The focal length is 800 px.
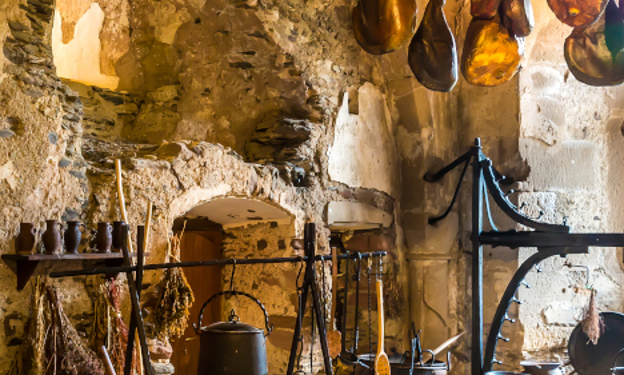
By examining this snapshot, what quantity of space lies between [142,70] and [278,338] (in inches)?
73.2

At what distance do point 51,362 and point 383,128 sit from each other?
9.37 feet

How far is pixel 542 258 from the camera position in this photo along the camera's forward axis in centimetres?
451

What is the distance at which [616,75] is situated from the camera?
3416 mm

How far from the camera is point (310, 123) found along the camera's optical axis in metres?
4.78

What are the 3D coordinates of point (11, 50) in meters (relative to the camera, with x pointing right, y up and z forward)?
(-1.27, 0.58, 3.28)

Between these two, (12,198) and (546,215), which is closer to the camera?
(12,198)

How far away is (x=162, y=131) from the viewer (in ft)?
15.2

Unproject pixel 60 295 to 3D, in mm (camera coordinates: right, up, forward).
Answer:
(-1104, -474, 3456)

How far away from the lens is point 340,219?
16.3ft

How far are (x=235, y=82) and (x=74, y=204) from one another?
1622 millimetres

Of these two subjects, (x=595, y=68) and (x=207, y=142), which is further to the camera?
(x=207, y=142)

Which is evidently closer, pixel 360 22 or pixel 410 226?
pixel 360 22

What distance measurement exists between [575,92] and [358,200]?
6.01ft

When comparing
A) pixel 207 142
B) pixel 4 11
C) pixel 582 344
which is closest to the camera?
pixel 4 11

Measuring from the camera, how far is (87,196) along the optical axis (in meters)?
3.56

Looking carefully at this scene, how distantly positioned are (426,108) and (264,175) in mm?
1381

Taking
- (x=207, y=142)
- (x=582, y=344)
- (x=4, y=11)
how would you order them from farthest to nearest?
(x=582, y=344)
(x=207, y=142)
(x=4, y=11)

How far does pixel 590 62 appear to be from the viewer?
3.41m

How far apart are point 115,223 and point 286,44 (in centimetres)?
165

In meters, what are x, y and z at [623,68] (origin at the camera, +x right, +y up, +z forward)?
(1.26, 0.48, 3.39)

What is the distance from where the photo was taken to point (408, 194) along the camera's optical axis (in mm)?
5455

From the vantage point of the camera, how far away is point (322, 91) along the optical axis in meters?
4.86
